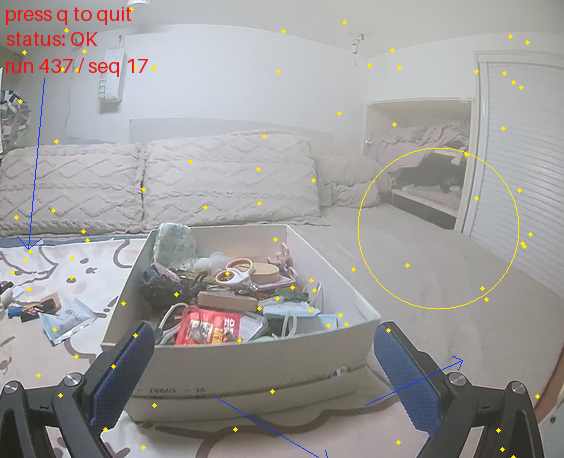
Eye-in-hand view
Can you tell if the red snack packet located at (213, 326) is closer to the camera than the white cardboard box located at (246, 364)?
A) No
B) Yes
A
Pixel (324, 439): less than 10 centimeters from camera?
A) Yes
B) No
B
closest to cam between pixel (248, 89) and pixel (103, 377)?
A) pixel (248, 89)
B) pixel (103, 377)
B
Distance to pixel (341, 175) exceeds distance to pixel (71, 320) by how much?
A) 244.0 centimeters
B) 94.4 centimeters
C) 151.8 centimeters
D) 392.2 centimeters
B
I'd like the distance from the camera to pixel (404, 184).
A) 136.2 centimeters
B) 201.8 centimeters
A
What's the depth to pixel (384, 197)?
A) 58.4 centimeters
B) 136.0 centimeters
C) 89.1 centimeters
B
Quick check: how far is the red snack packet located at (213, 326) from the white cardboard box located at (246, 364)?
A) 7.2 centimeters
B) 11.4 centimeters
A
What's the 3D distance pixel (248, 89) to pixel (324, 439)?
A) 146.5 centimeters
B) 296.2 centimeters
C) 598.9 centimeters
A
